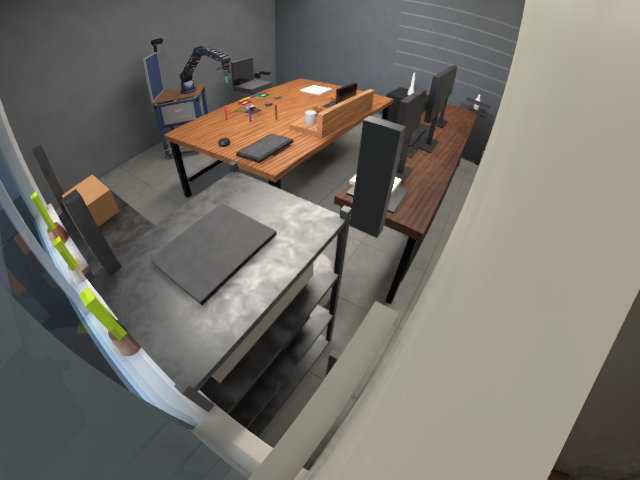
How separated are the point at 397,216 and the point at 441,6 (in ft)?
12.38

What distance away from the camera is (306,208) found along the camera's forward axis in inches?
44.13

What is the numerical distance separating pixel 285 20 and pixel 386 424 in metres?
6.07

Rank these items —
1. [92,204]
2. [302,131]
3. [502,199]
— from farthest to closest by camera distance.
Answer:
[302,131]
[92,204]
[502,199]

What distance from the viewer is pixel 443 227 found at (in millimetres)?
2702

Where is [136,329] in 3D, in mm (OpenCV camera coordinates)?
(-540, 264, 718)

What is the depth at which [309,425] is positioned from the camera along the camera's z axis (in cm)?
37.1

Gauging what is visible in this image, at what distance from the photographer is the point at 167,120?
311.1 cm

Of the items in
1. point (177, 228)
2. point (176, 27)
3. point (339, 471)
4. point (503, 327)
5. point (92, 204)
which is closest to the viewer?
point (503, 327)

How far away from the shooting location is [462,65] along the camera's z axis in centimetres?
344.2

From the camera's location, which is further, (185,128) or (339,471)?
(185,128)

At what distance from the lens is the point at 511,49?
2.86 metres

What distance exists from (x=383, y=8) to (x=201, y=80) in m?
3.11

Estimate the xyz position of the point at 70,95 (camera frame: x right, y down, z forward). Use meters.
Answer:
(-3.011, -1.744, 2.310)

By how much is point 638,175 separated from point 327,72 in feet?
18.50

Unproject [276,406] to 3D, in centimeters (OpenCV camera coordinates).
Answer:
(-25.4, 97.3, 150.9)

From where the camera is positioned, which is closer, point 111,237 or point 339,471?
point 339,471

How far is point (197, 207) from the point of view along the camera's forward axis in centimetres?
110.9

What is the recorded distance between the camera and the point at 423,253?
8.038 feet

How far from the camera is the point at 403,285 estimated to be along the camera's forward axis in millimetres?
2204

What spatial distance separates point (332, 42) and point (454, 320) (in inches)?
215.57

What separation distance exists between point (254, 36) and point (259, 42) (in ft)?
0.62

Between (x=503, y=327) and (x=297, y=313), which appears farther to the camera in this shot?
(x=297, y=313)
